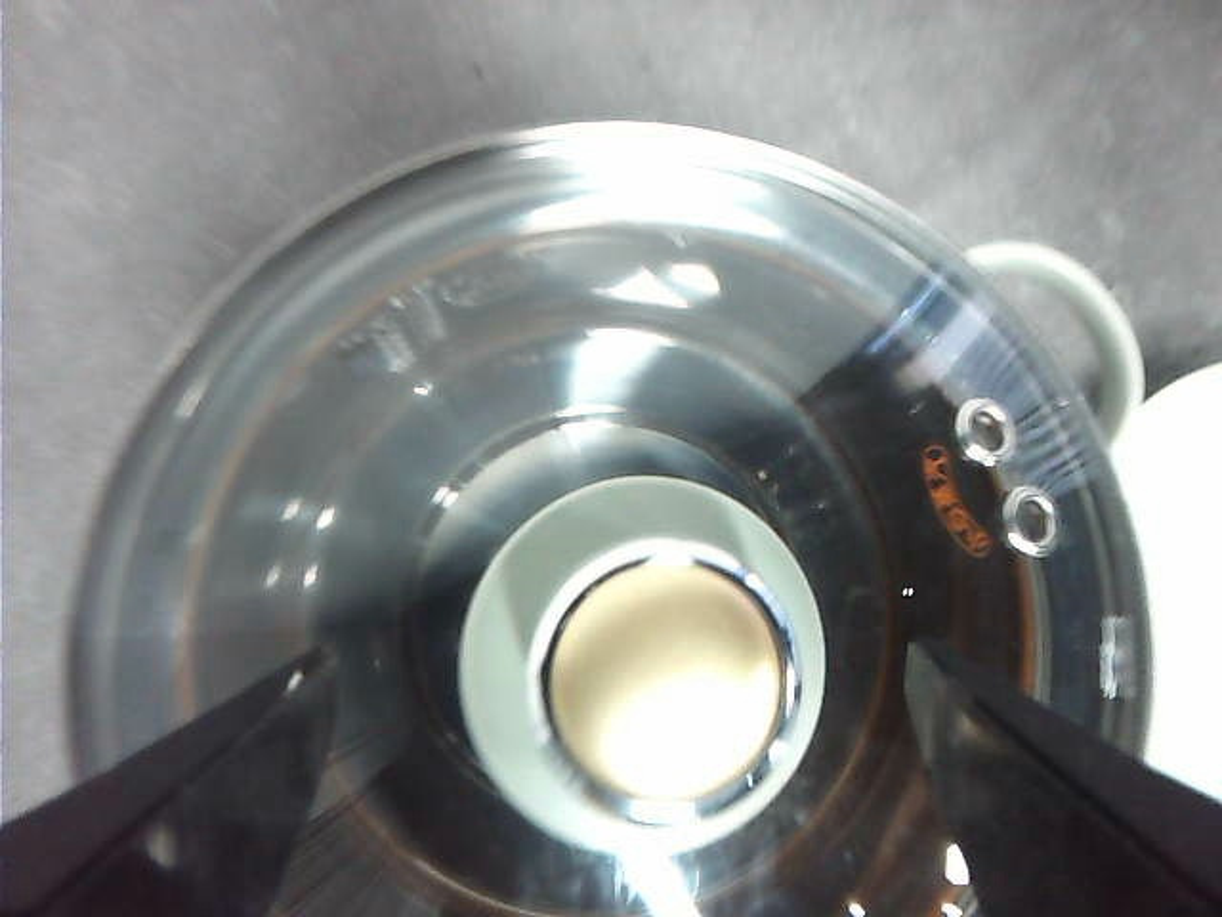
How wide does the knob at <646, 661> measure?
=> Approximately 0.040 meters.
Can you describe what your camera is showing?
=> Two dark gripper fingers are spread above a shiny glass lid with a pale green and tan round knob, on a grey surface with a pale green loop handle and part of a white object at the right.
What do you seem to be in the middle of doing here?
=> Reaching for a lid's knob
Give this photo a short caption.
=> Glass pot lid from above
